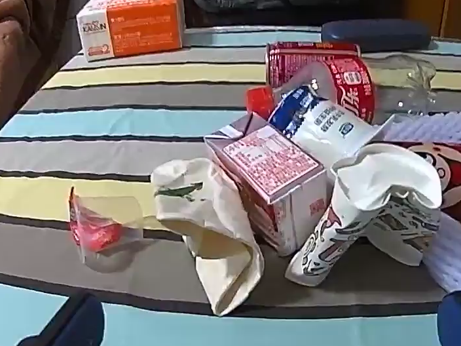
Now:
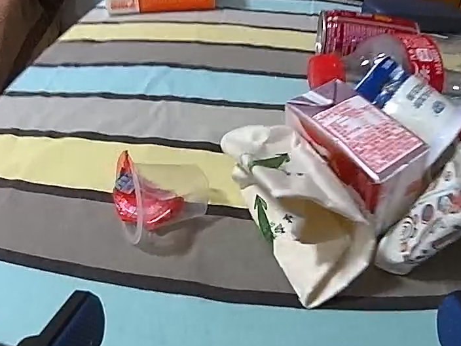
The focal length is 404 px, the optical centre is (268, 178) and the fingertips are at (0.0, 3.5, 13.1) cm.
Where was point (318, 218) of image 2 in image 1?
[210, 237]
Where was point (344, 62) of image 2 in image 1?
[277, 93]
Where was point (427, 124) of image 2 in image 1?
[332, 145]
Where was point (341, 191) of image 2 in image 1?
[237, 213]
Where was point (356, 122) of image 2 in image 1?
[259, 150]
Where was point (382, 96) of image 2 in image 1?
[293, 123]
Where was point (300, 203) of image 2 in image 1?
[187, 225]
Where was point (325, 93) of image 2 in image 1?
[238, 126]
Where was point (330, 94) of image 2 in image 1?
[242, 127]
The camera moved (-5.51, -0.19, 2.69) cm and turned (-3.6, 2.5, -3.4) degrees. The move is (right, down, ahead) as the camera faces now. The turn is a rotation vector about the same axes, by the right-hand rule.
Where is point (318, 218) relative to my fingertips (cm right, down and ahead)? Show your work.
In image 1: (210, 237)
Lens distortion: small
Corrected for the turn = (210, 237) rotated by (3.6, -2.5, 3.4) degrees = (190, 208)
Disparity in x = 190 − 318 = -128 px
Pixels from centre = 190 − 268 = -78 px
Depth = (focal length × move right − pixels from centre × move ahead) ÷ disparity = (404 × (-5.51) − (-78) × 2.69) ÷ (-128) = (-2226.04 − (-209.82)) ÷ (-128) = -2016.22 ÷ (-128) = 15.8 cm
Right of the camera = (x − centre x) × depth ÷ focal length = (318 − 268) × 15.8 ÷ 404 = 2.0 cm
Down from the camera = (y − centre y) × depth ÷ focal length = (218 − 178) × 15.8 ÷ 404 = 1.6 cm
From the fingertips = (right, down, depth) − fingertips = (2.0, 1.6, 15.8) − (0.0, 3.5, 13.1) = (2.0, -1.9, 2.7) cm
Is that point where the fingertips would close? no
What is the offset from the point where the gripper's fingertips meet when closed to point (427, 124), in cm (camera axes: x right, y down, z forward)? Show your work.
In image 1: (332, 145)
Lens distortion: too large to triangulate
Estimated depth ≈ 19.8 cm
Right of the camera ≈ 8.3 cm
Down from the camera ≈ -2.8 cm
From the fingertips = (right, down, depth) − fingertips = (8.3, -2.8, 19.8) − (0.0, 3.5, 13.1) = (8.3, -6.3, 6.7) cm
Is that point where the fingertips would close? no
